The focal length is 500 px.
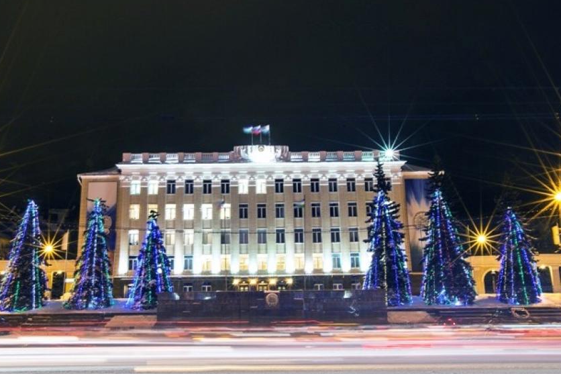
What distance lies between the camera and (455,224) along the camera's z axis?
44156 mm

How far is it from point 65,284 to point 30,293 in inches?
514

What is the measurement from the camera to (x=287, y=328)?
26.1m

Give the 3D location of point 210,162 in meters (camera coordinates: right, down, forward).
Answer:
(-7.93, -2.80, 56.48)

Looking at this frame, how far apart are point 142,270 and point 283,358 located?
1174 inches

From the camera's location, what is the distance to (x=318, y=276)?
5332 centimetres

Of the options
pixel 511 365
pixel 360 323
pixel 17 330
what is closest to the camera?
pixel 511 365

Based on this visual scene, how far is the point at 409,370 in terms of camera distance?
12110 millimetres

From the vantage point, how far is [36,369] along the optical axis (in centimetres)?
1251

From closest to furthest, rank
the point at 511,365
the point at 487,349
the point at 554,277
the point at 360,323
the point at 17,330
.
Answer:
the point at 511,365, the point at 487,349, the point at 17,330, the point at 360,323, the point at 554,277

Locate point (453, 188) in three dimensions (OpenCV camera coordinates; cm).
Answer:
(1645, 13, 4805)

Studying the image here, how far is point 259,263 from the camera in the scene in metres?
54.1

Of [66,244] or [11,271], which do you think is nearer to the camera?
[11,271]

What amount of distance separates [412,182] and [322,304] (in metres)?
28.5

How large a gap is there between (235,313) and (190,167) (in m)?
26.2

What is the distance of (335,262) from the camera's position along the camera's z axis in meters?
54.3

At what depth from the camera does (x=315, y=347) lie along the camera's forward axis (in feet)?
52.4

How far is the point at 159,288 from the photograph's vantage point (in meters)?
41.0

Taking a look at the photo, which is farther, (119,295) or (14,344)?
(119,295)

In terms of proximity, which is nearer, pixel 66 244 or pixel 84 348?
pixel 84 348

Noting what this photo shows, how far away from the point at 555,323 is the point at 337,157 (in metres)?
34.3

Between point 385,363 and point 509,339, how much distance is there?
281 inches

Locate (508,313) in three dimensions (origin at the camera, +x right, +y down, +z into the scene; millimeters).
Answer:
(15084, 8360, 33416)
